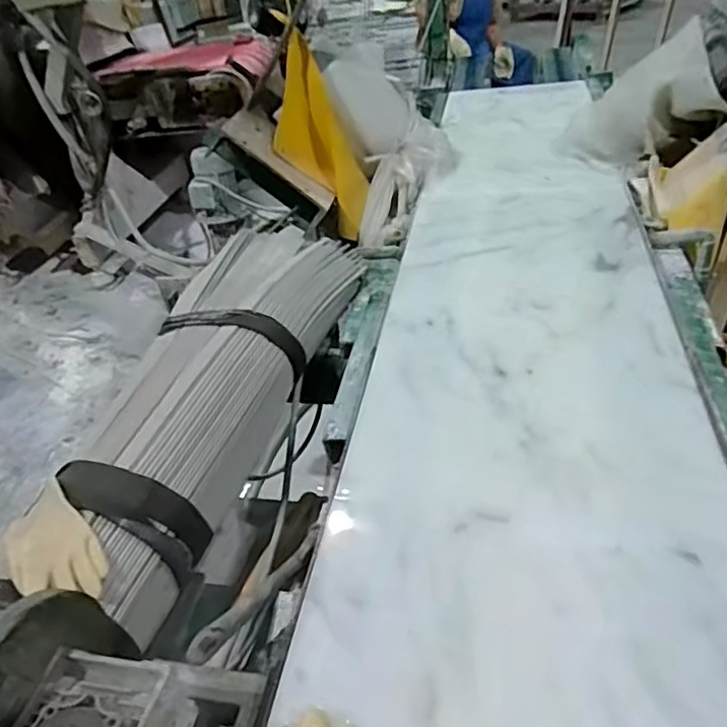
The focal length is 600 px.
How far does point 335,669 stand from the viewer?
0.56 metres

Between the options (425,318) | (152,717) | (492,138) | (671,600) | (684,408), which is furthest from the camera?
(492,138)

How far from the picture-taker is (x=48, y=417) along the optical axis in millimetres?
2082

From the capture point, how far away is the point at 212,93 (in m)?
2.56

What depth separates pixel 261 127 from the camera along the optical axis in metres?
1.42

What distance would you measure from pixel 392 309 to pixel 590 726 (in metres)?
0.69

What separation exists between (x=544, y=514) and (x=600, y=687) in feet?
0.62

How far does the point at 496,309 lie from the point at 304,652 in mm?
628

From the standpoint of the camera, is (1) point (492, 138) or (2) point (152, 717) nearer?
(2) point (152, 717)

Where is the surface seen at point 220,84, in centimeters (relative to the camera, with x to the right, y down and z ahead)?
(-60.4, -118.0, 253.1)

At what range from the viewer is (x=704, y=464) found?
26.83 inches

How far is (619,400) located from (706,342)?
203 millimetres

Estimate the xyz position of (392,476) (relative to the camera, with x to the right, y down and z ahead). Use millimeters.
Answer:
(36, 141, 743)

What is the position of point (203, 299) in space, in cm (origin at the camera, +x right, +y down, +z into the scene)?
(-31.7, -12.8, 118.4)

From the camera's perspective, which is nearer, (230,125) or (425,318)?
(425,318)

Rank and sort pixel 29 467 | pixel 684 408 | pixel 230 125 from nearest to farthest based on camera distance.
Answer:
pixel 684 408, pixel 230 125, pixel 29 467

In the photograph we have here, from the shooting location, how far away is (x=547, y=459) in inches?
29.09

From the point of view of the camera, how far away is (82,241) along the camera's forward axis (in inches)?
103.98

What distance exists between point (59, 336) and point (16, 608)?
2117 mm

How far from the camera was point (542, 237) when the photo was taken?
118.5cm

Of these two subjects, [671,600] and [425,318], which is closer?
[671,600]

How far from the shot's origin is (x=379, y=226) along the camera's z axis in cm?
146.5

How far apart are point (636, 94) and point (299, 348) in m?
0.96
